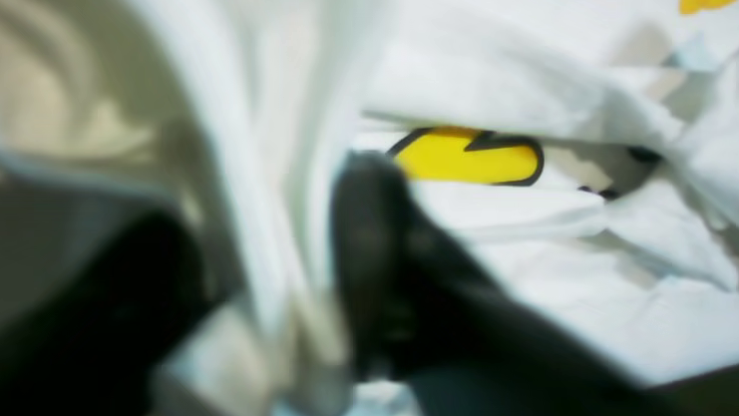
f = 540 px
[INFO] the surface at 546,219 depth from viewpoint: 19.2 centimeters
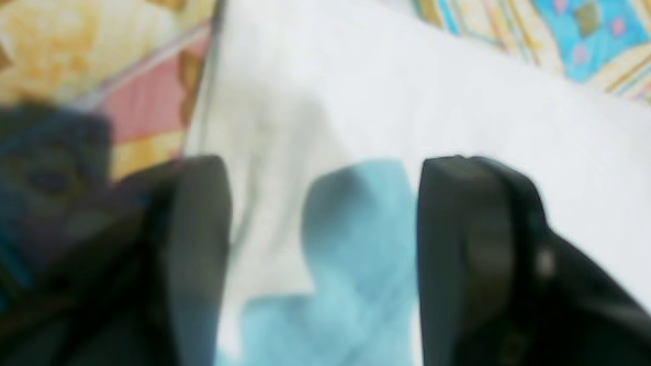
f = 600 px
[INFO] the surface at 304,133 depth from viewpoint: 12.5 centimeters
